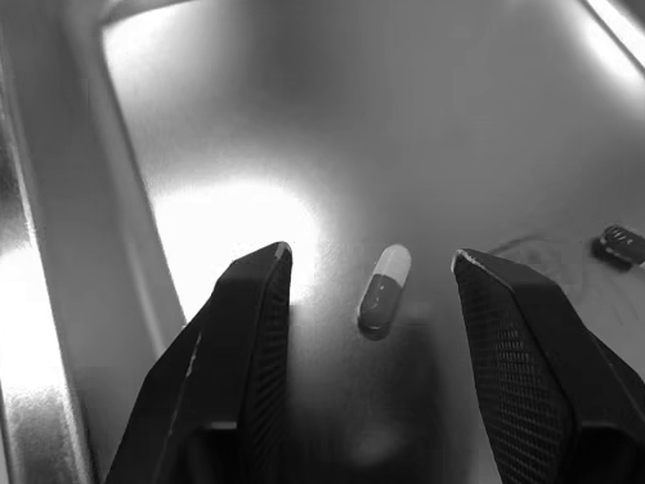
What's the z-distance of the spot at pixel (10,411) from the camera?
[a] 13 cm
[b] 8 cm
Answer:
[b]
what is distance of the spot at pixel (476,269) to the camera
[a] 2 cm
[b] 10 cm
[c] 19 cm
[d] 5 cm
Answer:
[b]
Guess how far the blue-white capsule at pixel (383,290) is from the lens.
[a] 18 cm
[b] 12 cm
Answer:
[b]
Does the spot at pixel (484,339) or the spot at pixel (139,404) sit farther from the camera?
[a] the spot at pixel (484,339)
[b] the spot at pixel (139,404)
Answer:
[a]
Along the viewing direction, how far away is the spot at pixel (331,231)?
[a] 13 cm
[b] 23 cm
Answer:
[a]
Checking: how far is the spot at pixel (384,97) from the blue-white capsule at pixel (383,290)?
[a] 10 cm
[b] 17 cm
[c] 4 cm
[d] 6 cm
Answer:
[d]
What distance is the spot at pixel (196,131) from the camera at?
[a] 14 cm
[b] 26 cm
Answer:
[a]
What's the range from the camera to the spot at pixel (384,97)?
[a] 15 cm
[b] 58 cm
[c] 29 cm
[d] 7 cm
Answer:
[a]
